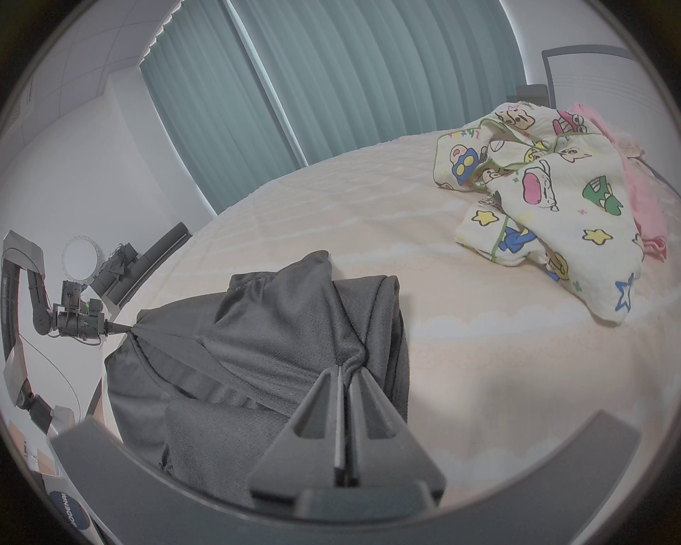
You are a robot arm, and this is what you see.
- measured depth of the spot at pixel (347, 261): 187 millimetres
- the spot at pixel (230, 402) range from camera: 107 millimetres
- distance camera to the spot at pixel (429, 352): 97 millimetres
- viewer distance to the spot at pixel (333, 128): 1204 millimetres
- closest to lens, the spot at pixel (260, 192) or the spot at pixel (387, 247): the spot at pixel (387, 247)
- sensor-to-spot at pixel (488, 326) distance: 90 millimetres
- point-to-point distance the spot at pixel (387, 247)–the spot at pixel (347, 261): 42 millimetres
- 3D dist the spot at pixel (230, 402) to the spot at pixel (260, 192): 1140 millimetres
